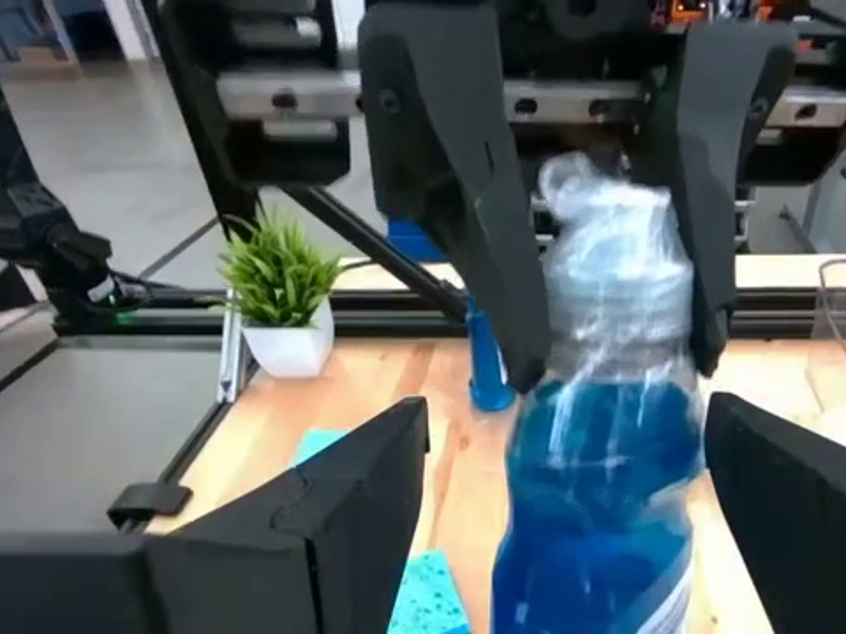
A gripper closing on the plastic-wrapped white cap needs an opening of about 27 mm.
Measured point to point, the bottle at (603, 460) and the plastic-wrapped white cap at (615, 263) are 37 mm apart.
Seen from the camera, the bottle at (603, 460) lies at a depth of 101 mm.
